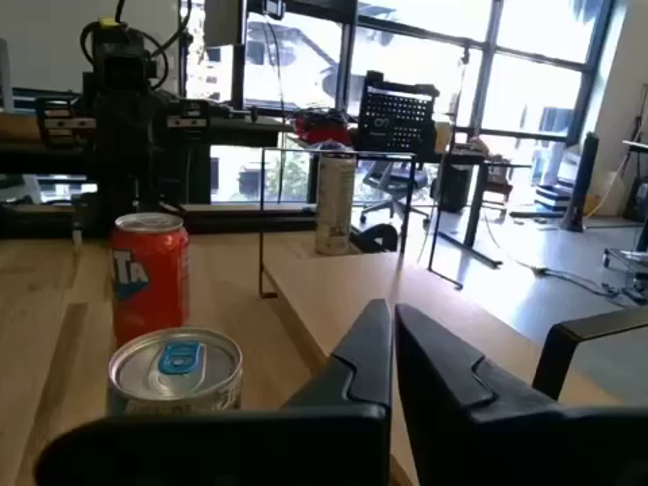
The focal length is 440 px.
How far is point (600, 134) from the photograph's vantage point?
4.436 meters

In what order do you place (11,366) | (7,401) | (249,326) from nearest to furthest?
(7,401)
(11,366)
(249,326)

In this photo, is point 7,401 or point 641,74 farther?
point 641,74

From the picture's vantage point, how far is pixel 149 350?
0.634 ft

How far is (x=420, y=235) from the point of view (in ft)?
11.953

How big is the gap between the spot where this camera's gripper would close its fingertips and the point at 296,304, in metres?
0.340

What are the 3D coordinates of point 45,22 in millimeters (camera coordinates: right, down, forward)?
(-1639, -1303, 2709)

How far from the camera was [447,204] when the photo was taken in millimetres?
3972

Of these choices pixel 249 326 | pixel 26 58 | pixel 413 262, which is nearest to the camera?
pixel 249 326

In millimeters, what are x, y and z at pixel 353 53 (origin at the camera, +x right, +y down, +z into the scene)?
(245, -1562, 3586)

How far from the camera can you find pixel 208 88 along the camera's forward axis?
299.1 centimetres

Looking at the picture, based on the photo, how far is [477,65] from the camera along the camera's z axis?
407.5 centimetres

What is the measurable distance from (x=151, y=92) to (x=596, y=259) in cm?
380.8

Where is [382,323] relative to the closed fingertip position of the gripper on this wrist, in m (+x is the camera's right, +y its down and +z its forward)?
(-0.008, -0.003, -0.021)

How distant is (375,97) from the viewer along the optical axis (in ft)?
7.677

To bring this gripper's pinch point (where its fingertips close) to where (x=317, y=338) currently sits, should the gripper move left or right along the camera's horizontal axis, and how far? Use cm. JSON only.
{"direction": "left", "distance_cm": 2.4}

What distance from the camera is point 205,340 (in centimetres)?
20.3

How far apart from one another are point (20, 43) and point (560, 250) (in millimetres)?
4111

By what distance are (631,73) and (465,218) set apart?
8.128 feet

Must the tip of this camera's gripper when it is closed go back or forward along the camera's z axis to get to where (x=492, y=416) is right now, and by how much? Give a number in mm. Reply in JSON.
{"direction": "back", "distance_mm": 55}

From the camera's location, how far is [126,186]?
68.0 centimetres

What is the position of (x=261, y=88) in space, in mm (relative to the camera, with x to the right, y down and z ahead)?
(-461, -1153, 3307)

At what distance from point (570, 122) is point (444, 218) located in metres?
2.043

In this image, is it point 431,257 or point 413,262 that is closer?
point 413,262

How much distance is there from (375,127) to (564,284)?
1.769m

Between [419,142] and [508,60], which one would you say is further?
[508,60]

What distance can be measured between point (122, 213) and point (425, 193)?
136.39 inches
